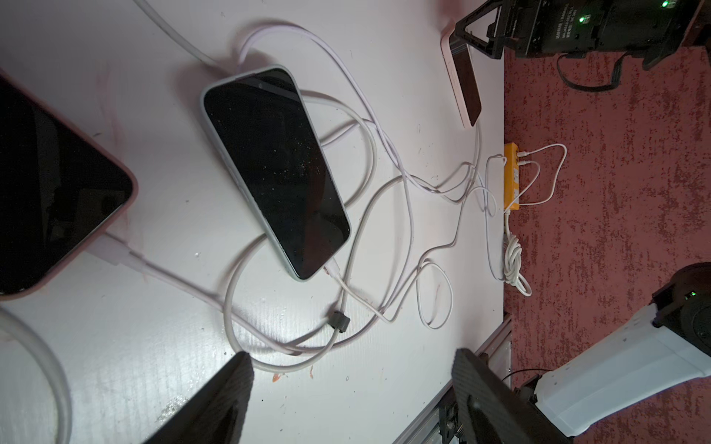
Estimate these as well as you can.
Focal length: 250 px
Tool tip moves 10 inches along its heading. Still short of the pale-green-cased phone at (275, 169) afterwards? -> no
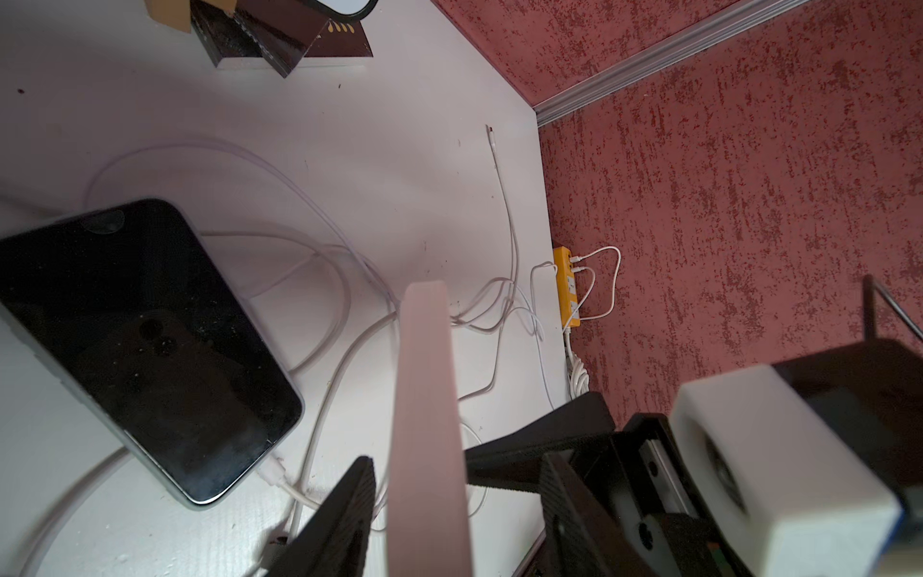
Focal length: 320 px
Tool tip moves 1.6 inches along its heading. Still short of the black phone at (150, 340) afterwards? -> yes
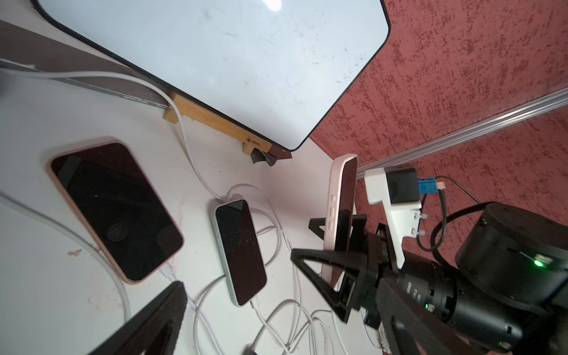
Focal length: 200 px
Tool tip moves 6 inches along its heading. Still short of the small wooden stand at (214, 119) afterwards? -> yes
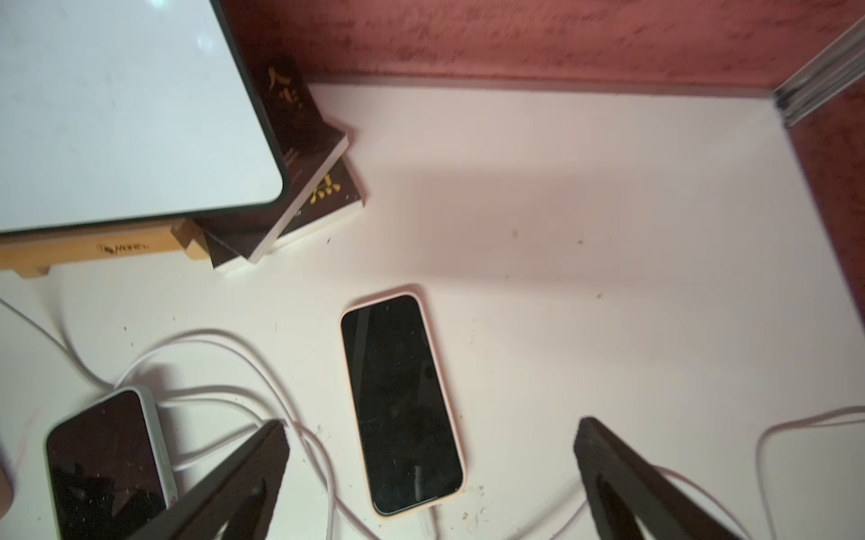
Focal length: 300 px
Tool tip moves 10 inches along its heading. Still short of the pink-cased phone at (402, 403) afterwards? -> no
